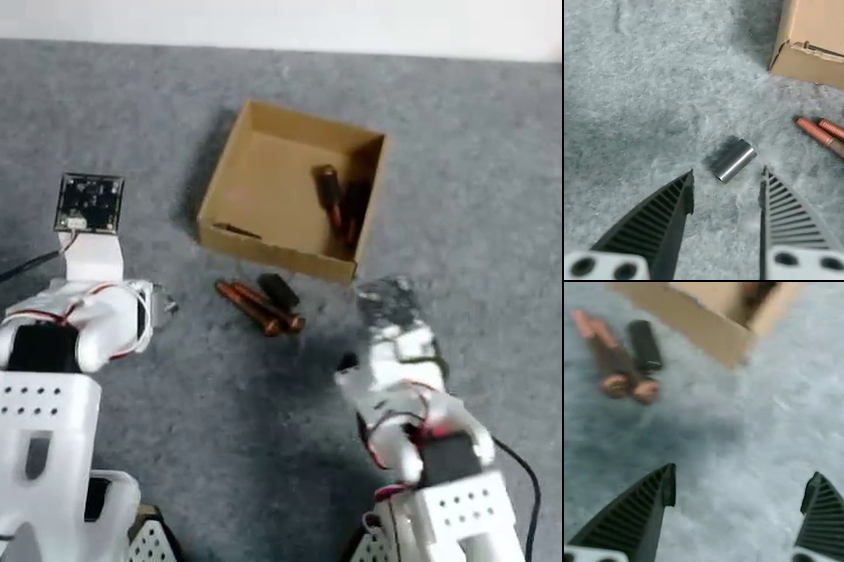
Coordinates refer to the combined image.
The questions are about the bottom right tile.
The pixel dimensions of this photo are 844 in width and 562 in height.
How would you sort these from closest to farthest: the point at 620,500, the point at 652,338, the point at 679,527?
the point at 620,500
the point at 679,527
the point at 652,338

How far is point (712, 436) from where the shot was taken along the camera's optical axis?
0.601 feet

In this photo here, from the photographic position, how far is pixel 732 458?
0.593ft

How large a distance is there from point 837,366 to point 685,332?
0.399 ft

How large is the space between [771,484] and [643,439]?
0.09m

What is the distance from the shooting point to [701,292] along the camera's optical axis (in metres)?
0.21

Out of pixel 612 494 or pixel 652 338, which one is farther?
pixel 652 338

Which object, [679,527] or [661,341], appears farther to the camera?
[661,341]

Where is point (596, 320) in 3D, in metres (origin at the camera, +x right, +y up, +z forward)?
(-0.080, 0.075, 0.194)

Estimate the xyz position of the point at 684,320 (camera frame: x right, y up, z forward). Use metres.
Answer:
(-0.014, 0.073, 0.189)

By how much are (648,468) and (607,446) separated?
31mm

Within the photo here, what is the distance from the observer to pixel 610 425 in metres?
0.18

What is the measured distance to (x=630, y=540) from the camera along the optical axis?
82 millimetres

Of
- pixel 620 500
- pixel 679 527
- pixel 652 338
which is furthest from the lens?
pixel 652 338

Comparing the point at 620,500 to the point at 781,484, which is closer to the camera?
the point at 620,500

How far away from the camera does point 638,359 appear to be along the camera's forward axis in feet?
0.62

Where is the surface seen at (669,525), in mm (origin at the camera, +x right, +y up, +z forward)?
(-21, -65, 164)

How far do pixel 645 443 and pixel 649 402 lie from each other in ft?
0.09

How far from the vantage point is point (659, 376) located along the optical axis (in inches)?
7.53

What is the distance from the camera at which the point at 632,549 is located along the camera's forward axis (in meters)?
0.08

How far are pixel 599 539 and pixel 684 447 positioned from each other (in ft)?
0.34

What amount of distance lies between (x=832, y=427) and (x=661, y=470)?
13.8cm

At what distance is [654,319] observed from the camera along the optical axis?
0.20 m
